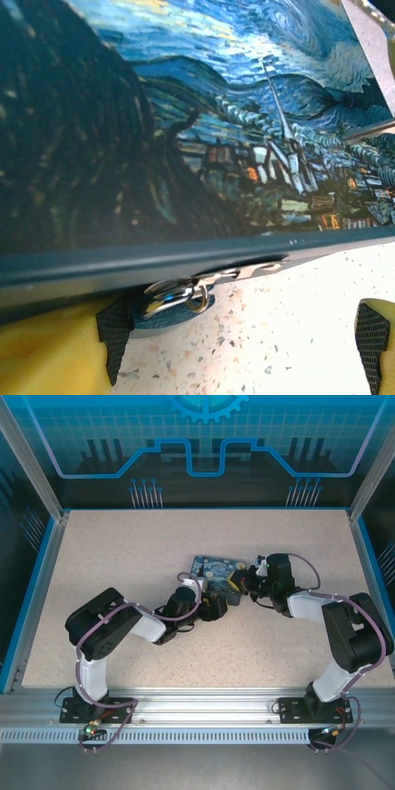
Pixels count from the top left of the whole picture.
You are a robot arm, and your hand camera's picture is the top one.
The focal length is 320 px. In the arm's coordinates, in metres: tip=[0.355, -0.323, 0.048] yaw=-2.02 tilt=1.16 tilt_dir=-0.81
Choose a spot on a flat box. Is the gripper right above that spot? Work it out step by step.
Flat box: pixel (219, 123)
Going straight down, the gripper lands at: (179, 330)
Offset right in the picture: about -0.035 m (as if seen from straight overhead; perspective puts the point's pixel right of the landing spot)
Offset up in the picture: about 0.025 m
Picture right, in the arm's axes = (cos(yaw), sin(yaw)) = (cos(-2.02), sin(-2.02)) = (-0.434, -0.901)
Picture up, in the arm's axes = (-sin(yaw), cos(yaw)) = (0.901, -0.434)
Move = offset right * picture right + offset up * picture up = -0.035 * (-0.434, -0.901) + 0.025 * (0.901, -0.434) = (0.038, 0.021) m
New position = tip + move = (0.355, -0.323) + (0.038, 0.021) = (0.393, -0.302) m
Length of the move = sqrt(0.038^2 + 0.021^2) = 0.043 m
Lined up (within 0.02 m)? 0.043 >= 0.02, so no
